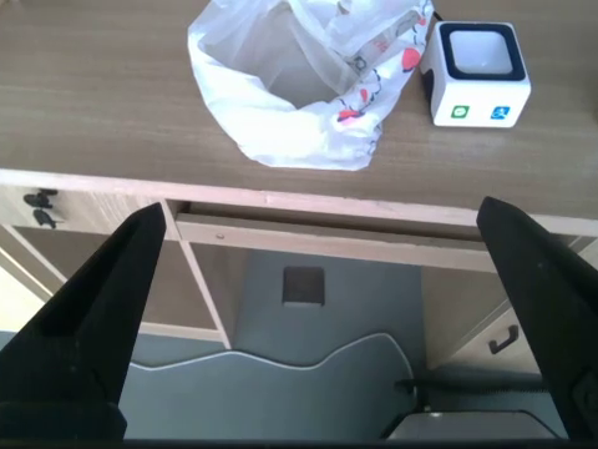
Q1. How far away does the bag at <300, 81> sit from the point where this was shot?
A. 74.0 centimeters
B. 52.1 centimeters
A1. B

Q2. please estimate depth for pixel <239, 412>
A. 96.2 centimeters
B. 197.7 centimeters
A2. A

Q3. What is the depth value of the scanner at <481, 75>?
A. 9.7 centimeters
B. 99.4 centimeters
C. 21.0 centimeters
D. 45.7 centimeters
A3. D

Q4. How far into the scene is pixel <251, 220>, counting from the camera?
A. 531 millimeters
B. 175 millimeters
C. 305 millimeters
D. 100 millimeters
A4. A

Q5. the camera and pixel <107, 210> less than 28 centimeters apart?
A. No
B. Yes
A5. A

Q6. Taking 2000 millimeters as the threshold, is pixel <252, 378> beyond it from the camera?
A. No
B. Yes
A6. A

